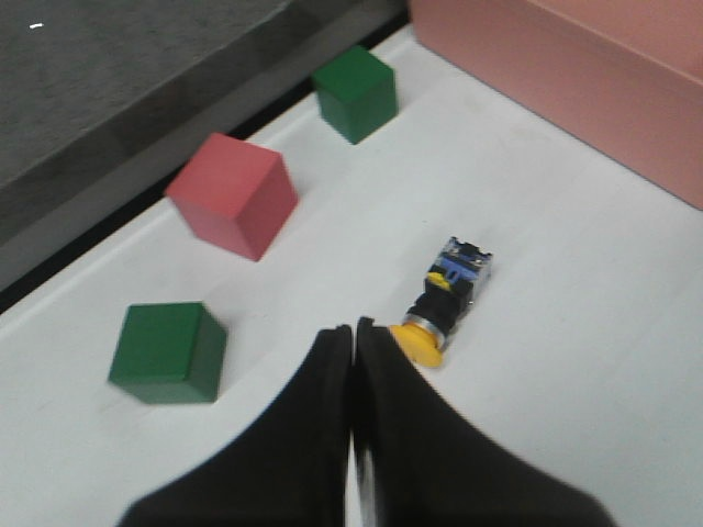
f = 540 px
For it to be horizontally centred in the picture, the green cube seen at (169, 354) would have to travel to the right.
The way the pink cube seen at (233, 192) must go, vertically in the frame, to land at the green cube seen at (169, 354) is down.
